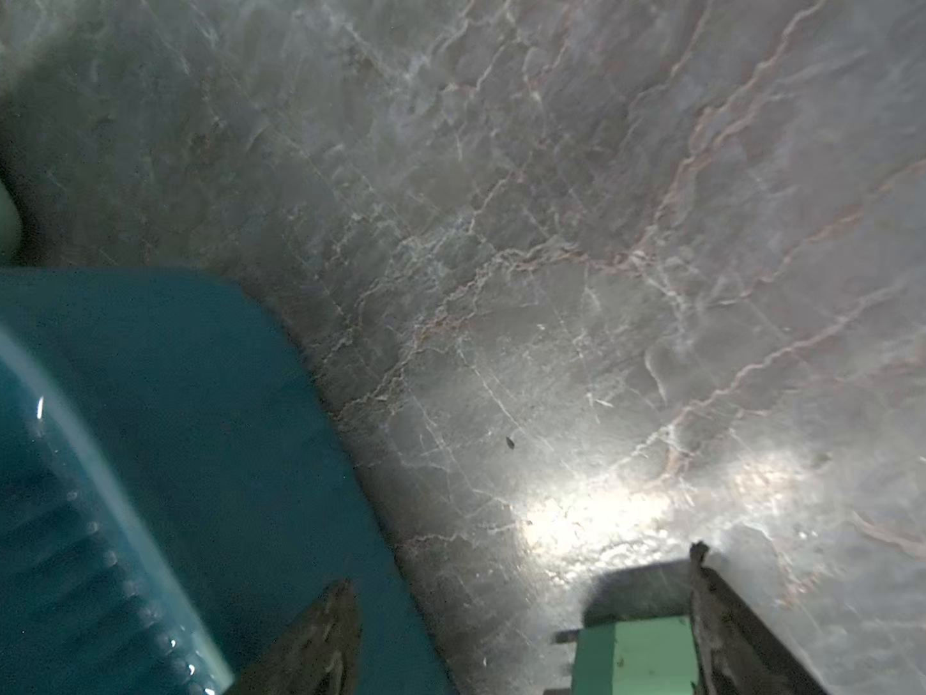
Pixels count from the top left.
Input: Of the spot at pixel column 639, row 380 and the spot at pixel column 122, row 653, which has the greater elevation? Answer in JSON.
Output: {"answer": "spot at pixel column 122, row 653"}
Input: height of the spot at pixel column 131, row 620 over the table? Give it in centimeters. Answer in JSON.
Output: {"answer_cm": 1.6}
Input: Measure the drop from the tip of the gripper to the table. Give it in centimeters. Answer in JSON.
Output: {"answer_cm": 4.0}
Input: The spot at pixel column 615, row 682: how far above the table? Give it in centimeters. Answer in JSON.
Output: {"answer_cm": 1.7}
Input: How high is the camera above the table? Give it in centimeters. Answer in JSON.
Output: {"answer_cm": 11.2}
